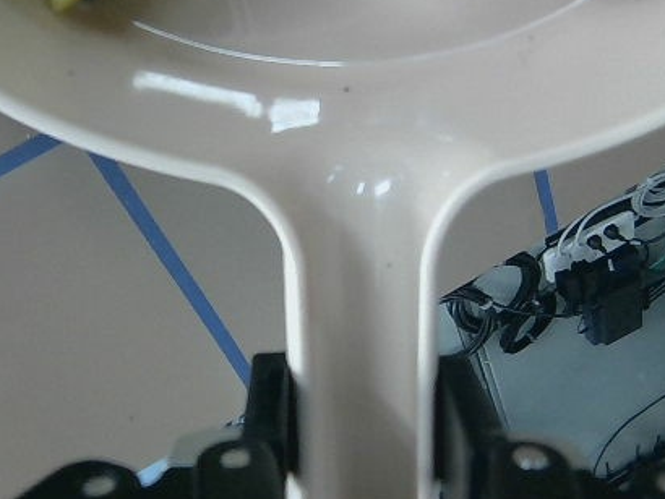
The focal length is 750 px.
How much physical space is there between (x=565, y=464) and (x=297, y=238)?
0.222ft

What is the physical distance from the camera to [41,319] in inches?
17.79

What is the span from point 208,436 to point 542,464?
0.161 ft

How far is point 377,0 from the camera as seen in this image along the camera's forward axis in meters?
0.184

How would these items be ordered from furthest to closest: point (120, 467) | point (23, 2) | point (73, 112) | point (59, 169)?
point (59, 169)
point (23, 2)
point (73, 112)
point (120, 467)

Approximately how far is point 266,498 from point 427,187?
0.077 metres

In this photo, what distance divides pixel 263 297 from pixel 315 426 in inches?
14.20

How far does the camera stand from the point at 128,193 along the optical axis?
43.6cm

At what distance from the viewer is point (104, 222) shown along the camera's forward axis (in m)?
0.440

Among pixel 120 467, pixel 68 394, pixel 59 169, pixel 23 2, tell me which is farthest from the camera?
pixel 68 394

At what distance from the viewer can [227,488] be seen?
101mm

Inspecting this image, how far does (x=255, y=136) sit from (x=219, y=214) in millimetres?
308

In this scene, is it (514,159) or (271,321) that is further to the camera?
(271,321)

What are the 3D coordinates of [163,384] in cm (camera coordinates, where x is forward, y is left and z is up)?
(50.8, 11.5, -9.2)

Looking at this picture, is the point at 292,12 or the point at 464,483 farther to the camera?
the point at 292,12

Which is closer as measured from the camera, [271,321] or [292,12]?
[292,12]

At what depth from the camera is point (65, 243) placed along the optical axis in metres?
0.436

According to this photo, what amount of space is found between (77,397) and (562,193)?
0.364 meters

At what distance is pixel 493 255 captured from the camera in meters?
0.549

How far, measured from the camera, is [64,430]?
1.618 ft

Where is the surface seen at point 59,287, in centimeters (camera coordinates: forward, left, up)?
(44.7, 16.5, -2.3)

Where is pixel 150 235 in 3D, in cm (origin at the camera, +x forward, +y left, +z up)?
(45.4, 11.1, 0.8)

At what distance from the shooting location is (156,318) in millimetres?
482
